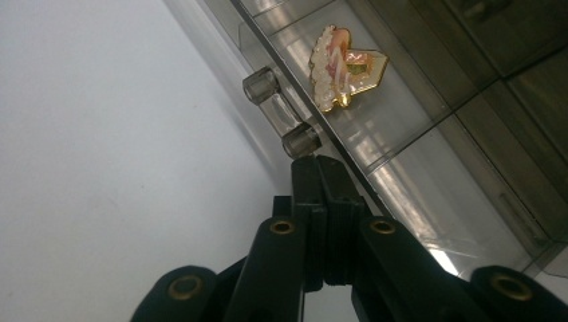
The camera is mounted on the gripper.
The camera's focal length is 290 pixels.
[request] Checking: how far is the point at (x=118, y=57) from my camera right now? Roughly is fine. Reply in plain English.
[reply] The estimated depth of the point at (x=118, y=57) from the camera is 0.12 m.
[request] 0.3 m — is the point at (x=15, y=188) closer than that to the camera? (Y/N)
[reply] Y
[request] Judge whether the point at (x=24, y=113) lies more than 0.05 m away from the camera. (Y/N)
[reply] Y
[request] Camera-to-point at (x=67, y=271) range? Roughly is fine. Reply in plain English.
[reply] From the viewpoint of this photo, the point at (x=67, y=271) is 0.10 m away.
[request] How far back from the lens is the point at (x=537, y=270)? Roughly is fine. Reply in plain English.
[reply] Looking through the camera, the point at (x=537, y=270) is about 0.12 m away.
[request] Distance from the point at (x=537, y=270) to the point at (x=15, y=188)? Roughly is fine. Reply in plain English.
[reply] Measured point to point, the point at (x=15, y=188) and the point at (x=537, y=270) are 0.21 m apart.
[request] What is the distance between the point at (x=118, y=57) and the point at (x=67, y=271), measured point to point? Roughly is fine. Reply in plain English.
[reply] Measured point to point, the point at (x=118, y=57) and the point at (x=67, y=271) are 0.08 m apart.
